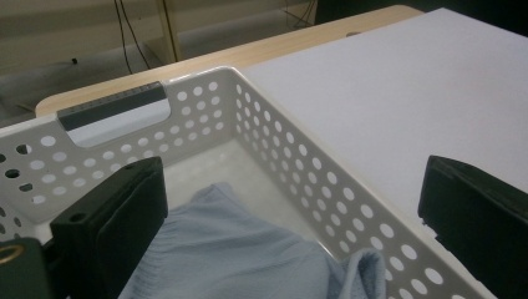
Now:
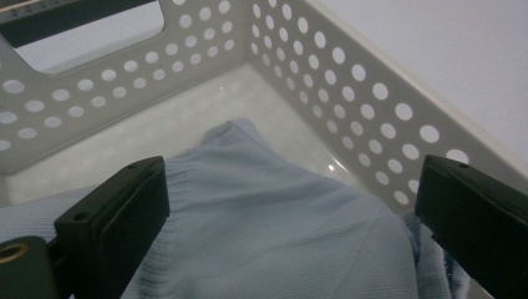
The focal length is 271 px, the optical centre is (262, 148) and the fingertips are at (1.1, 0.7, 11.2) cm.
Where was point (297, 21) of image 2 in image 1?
[263, 113]
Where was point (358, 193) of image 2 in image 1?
[301, 239]
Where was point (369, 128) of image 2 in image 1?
[316, 192]
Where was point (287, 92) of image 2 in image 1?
[262, 163]
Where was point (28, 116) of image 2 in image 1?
[63, 178]
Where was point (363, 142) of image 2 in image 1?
[314, 202]
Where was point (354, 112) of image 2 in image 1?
[304, 178]
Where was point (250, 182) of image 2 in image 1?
[223, 230]
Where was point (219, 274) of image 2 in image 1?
[188, 296]
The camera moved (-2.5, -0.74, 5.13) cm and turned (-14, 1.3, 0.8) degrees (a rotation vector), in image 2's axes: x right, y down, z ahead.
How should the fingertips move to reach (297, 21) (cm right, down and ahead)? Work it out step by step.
In image 1: (263, 113)
Lens distortion: small
Corrected for the turn = (263, 113) rotated by (14, -1.3, -0.8) degrees = (256, 42)
Shift in x = 256 − 297 = -41 px
Pixels from centre = 256 − 262 = -6 px
Depth = (focal length × move right − pixels from centre × move ahead) ÷ shift = (271 × (-2.5) − (-6) × 5.13) ÷ (-41) = (-677.5 − (-30.78)) ÷ (-41) = -646.72 ÷ (-41) = 15.8 cm
Right of the camera = (x − centre x) × depth ÷ focal length = (297 − 262) × 15.8 ÷ 271 = 2.0 cm
Down from the camera = (y − centre y) × depth ÷ focal length = (21 − 148) × 15.8 ÷ 271 = -7.4 cm
From the fingertips = (right, down, depth) − fingertips = (2.0, -7.4, 15.8) − (1.1, 0.7, 11.2) = (0.9, -8.1, 4.6) cm
Would closing now pinch that exact spot? no
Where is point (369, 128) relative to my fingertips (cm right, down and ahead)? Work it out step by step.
In image 1: (316, 192)
Lens distortion: small
Corrected for the turn = (316, 192) rotated by (14, -1.3, -0.8) degrees = (309, 125)
Shift in x = 309 − 369 = -60 px
Pixels from centre = 309 − 262 = 47 px
Depth = (focal length × move right − pixels from centre × move ahead) ÷ shift = (271 × (-2.5) − 47 × 5.13) ÷ (-60) = (-677.5 − 241.11) ÷ (-60) = -918.61 ÷ (-60) = 15.3 cm
Right of the camera = (x − centre x) × depth ÷ focal length = (369 − 262) × 15.3 ÷ 271 = 6.0 cm
Down from the camera = (y − centre y) × depth ÷ focal length = (128 − 148) × 15.3 ÷ 271 = -1.1 cm
From the fingertips = (right, down, depth) − fingertips = (6.0, -1.1, 15.3) − (1.1, 0.7, 11.2) = (4.9, -1.8, 4.1) cm
Would closing now pinch that exact spot? no
